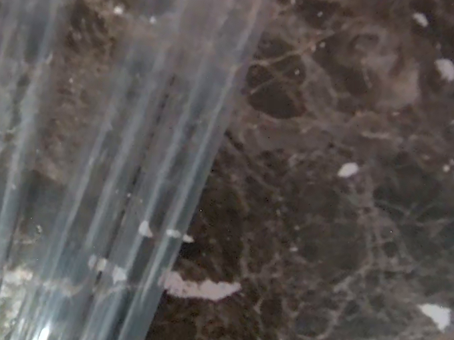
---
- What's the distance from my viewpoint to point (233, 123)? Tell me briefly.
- Depth: 109 mm.
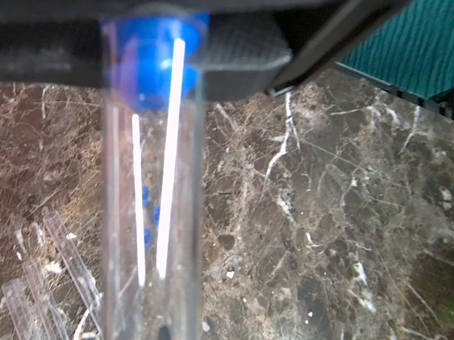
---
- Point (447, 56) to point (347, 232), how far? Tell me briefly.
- 320 mm
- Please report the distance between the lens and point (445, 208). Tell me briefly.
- Roughly 445 mm from the viewpoint.
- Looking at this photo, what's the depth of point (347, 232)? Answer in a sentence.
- It's 388 mm away.
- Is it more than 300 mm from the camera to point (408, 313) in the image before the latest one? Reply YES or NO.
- NO
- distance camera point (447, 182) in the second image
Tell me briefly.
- Around 466 mm.
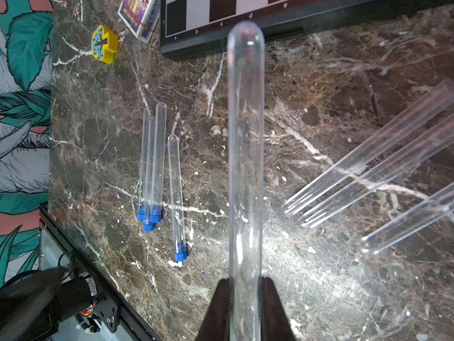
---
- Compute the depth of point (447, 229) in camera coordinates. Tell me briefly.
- 132 mm or so.
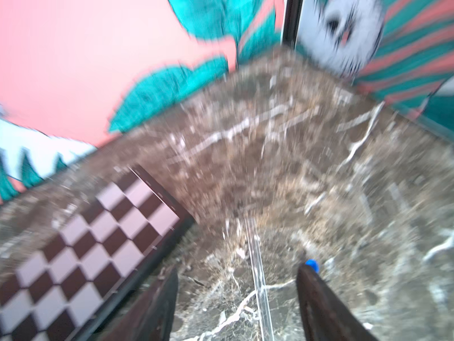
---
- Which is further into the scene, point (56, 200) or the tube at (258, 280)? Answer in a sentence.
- Point (56, 200) is deeper.
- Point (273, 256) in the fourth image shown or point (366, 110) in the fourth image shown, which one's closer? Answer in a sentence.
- Point (273, 256) in the fourth image shown is the nearer one.
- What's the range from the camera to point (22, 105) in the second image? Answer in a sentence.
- That's 322 mm.
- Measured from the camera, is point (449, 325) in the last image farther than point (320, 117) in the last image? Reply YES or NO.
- NO
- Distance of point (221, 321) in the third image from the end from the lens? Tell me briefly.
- Somewhere near 300 mm.
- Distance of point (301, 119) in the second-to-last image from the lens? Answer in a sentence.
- The depth is 186 mm.
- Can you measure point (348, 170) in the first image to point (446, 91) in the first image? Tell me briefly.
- Close to 26 mm.
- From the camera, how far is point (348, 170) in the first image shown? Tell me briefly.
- Maybe 116 mm.
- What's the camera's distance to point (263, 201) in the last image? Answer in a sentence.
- The depth is 314 mm.
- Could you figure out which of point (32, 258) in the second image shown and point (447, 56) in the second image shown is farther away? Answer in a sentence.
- It's point (447, 56) in the second image shown.
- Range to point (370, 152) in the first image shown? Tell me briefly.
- Depth: 116 mm.
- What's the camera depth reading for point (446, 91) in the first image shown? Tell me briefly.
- Maybe 117 mm.
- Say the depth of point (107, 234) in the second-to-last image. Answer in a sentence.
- I'd say 401 mm.
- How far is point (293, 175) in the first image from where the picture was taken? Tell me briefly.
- Close to 114 mm.
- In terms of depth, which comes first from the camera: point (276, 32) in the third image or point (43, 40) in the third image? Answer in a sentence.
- Point (276, 32) in the third image is the nearer one.
